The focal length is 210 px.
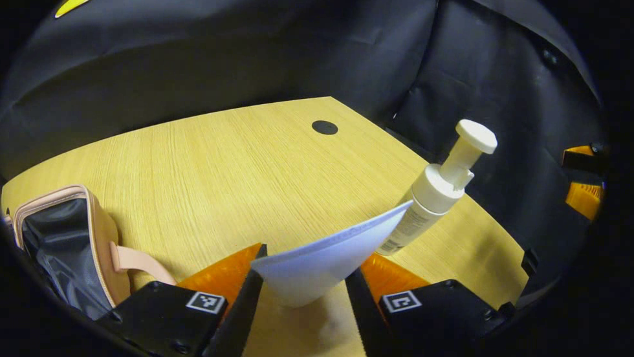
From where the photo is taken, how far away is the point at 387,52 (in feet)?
1.590

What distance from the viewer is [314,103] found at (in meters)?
0.467

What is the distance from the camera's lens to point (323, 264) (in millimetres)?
87

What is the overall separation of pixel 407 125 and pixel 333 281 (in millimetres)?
798

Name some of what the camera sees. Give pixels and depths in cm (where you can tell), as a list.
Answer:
- white tube (330, 258): 8.5 cm
- wooden desk (206, 171): 25.2 cm
- open suitcase (64, 242)

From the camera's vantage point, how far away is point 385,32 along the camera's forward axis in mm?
415

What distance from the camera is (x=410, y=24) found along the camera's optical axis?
420 millimetres

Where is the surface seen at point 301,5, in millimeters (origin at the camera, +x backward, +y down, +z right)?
(-260, -379, -26)

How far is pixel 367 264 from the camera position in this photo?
0.117m

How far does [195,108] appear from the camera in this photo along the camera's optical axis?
322 millimetres

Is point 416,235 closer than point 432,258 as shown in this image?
Yes

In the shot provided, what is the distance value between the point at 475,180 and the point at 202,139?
0.879 meters

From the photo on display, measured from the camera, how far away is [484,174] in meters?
0.598

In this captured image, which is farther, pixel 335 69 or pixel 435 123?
pixel 435 123

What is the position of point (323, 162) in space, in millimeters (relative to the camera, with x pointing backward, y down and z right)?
(-320, -29, 11)

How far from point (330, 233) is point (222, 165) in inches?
7.01

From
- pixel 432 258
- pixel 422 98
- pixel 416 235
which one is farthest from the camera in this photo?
pixel 422 98

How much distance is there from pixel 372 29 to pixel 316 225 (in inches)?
21.53
